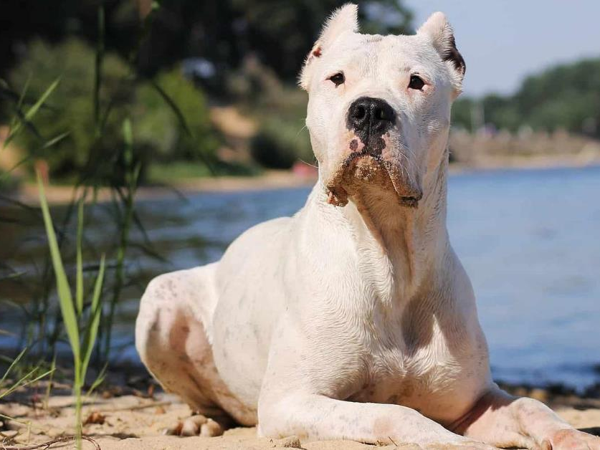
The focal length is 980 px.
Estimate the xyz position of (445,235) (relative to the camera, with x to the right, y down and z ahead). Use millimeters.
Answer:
(565, 40, 3807)

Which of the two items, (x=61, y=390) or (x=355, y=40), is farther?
(x=61, y=390)

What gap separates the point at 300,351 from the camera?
3647 mm

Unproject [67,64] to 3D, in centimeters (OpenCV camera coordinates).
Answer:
(-956, -657, 4014)

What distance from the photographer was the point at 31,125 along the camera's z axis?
4.96 m

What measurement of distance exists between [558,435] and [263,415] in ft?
3.54

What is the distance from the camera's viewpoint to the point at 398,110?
3.33 meters

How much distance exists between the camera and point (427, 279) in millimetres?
3723

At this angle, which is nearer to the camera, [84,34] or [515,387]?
[515,387]

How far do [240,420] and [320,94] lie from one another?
183 centimetres

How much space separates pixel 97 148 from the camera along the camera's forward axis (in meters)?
5.07

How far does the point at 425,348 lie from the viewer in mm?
3682

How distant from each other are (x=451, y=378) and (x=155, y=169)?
38930 millimetres

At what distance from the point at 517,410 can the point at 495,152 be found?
243 feet

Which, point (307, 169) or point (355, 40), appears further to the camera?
point (307, 169)

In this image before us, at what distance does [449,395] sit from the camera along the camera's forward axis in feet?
12.3

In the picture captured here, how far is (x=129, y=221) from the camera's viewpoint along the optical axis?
510 cm

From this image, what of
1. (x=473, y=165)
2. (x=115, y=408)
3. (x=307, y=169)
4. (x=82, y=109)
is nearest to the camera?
(x=115, y=408)

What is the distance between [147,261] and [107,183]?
25.8ft

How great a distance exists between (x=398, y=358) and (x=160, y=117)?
40.1 meters

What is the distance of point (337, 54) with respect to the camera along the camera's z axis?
11.9ft

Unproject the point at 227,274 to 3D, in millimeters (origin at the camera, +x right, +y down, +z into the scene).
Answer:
(-348, 239, 4702)

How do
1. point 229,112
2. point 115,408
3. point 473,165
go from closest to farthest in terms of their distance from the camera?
point 115,408, point 229,112, point 473,165
